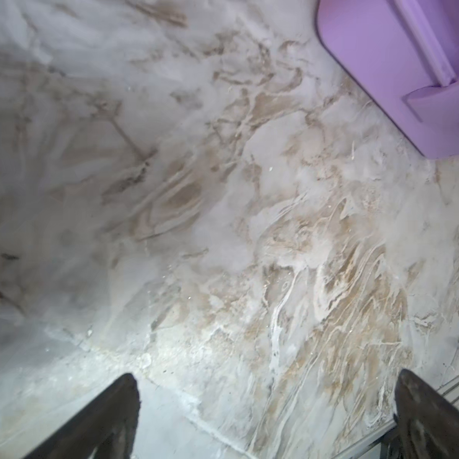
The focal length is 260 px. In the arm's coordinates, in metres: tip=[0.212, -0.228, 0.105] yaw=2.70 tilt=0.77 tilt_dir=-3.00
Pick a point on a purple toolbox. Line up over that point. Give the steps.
Purple toolbox: pixel (417, 50)
Spot straight below the gripper: (177, 314)
Error right in the image ~ 0.161 m
Error up in the image ~ 0.177 m
Image right, in the arm's axes = (cos(yaw), sin(yaw)) = (cos(2.70), sin(2.70)) = (-0.904, 0.427)
Image up, in the arm's axes = (-sin(yaw), cos(yaw)) = (-0.427, -0.904)
Move = error right * image right + error up * image up = 0.161 * (-0.904, 0.427) + 0.177 * (-0.427, -0.904) = (-0.221, -0.091) m
Target = tip + move = (0.212, -0.228) + (-0.221, -0.091) = (-0.009, -0.319) m
Distance to move = sqrt((-0.221)**2 + (-0.091)**2) = 0.239 m
Lined up before the move (within 0.02 m)? 0.239 >= 0.02, so no
